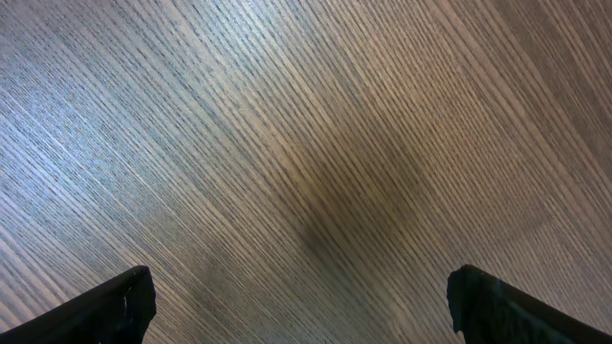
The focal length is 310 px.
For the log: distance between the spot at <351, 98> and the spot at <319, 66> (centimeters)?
roughly 2.0 centimetres

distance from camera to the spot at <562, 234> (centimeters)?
roughly 15.7 centimetres

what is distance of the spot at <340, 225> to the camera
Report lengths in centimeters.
roughly 15.2 centimetres

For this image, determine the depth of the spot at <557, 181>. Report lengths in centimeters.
roughly 15.1 centimetres

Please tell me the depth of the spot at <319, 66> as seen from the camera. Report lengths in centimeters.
roughly 13.6 centimetres

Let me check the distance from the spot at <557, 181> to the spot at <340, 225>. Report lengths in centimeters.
roughly 10.8 centimetres

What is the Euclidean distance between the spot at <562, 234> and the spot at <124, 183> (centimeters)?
roughly 21.8 centimetres

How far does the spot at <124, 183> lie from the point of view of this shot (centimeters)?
roughly 14.5 centimetres

